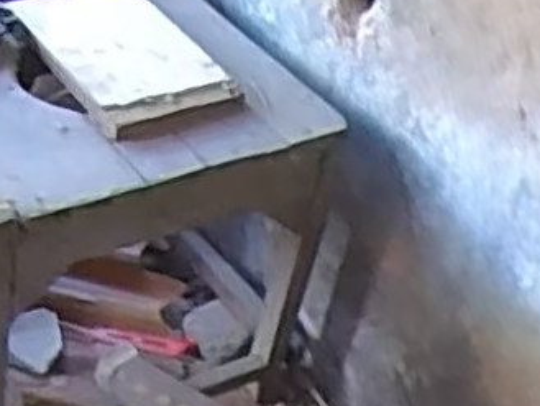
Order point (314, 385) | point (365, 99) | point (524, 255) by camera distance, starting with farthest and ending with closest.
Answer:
point (314, 385) > point (365, 99) > point (524, 255)

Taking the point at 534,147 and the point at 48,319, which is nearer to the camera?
the point at 534,147

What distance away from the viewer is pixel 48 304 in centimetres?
146.3

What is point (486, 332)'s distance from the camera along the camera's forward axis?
45.34 inches

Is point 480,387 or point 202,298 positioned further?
point 202,298

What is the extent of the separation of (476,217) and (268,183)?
216 mm

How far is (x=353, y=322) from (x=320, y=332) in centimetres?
7.3

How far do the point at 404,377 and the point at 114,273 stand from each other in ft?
1.429

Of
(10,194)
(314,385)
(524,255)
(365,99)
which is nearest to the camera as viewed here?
(10,194)

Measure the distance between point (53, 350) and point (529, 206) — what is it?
24.95 inches

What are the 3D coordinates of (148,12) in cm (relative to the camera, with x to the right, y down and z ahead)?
(-13.7, -21.5, 121.8)

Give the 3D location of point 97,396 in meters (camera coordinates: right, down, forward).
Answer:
(-0.201, 0.225, 1.282)

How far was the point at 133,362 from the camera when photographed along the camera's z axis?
52.59 inches

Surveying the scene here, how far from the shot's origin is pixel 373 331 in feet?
4.278

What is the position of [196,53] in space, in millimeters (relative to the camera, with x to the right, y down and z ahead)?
(-78, -159, 1149)

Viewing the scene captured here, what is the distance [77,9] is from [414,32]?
37.6 centimetres

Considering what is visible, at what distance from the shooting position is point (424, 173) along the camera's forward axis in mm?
1136

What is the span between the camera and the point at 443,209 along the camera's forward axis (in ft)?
3.747

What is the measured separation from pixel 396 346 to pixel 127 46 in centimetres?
46.6

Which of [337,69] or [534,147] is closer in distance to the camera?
[534,147]

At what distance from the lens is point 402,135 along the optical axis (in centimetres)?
113.4

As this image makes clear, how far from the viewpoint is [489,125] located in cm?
107.3

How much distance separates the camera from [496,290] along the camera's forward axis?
1.115m
